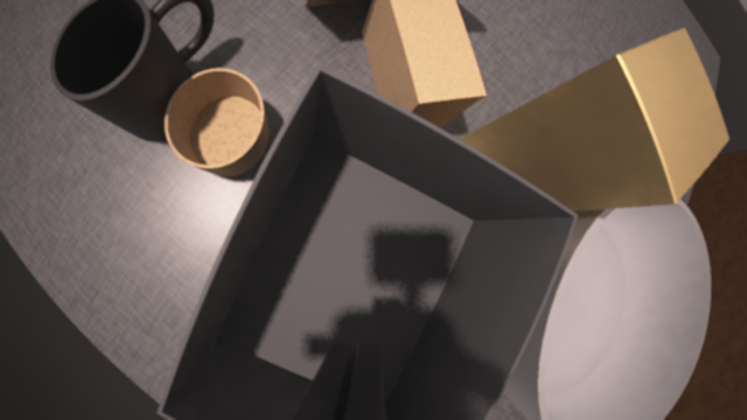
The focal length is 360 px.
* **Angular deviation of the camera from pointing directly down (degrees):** 11
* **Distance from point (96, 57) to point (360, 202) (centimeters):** 21.2
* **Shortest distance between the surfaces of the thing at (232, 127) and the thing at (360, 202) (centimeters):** 2.3
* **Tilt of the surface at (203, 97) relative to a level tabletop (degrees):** 87
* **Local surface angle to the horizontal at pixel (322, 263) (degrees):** 0
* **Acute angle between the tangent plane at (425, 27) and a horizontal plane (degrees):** 0
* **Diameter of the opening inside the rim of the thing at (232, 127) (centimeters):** 6.0
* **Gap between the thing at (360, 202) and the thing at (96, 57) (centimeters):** 8.8
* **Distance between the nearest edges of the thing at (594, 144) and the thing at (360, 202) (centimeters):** 1.3
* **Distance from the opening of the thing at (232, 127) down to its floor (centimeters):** 4.4
